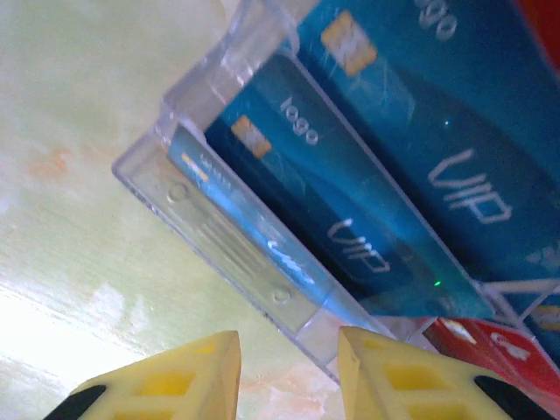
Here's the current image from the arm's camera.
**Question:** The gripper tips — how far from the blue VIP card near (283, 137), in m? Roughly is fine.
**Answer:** 0.06 metres from the fingertips.

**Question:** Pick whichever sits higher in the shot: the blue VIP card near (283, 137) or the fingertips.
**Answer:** The blue VIP card near (283, 137) is higher in the shot.

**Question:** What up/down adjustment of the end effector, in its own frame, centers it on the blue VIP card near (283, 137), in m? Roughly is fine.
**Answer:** It's 0.05 metres up in the gripper's frame.

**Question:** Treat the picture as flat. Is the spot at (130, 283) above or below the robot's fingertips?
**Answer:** In the picture, the spot at (130, 283) is above the robot's fingertips.

